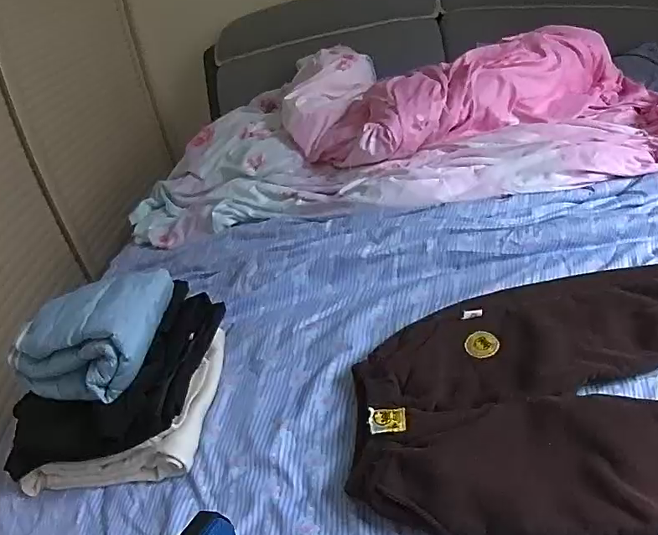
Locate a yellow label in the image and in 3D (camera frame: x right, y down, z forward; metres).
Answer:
(385, 418), at (0.059, 0.162, 0.537)

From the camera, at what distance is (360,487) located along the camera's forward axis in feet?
1.606

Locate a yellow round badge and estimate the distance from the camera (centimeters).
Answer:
(481, 344), 61.2 centimeters

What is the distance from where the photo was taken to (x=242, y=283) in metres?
0.849

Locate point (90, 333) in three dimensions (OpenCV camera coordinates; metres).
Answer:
(-0.290, 0.064, 0.575)

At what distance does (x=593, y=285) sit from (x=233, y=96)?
1.723 metres

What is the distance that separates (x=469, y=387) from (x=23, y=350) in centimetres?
60.1

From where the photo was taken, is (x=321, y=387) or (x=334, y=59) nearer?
(x=321, y=387)

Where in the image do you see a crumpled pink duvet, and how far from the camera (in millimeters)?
(505, 101), 1004 millimeters

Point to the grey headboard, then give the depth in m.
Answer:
[438, 18], 1.805 m

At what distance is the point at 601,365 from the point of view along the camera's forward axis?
525mm

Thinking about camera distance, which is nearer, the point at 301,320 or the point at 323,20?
the point at 301,320

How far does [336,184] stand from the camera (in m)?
1.050

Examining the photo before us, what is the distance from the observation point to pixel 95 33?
1942 millimetres

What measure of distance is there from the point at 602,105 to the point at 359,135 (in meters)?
0.563

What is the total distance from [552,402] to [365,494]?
219 mm

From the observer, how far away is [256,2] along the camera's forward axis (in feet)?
6.869

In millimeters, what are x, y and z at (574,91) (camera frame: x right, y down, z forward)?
(545, -440, 1077)

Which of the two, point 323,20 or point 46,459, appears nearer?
point 46,459

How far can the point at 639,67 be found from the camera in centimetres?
147.0

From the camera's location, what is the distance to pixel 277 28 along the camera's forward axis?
6.348 feet
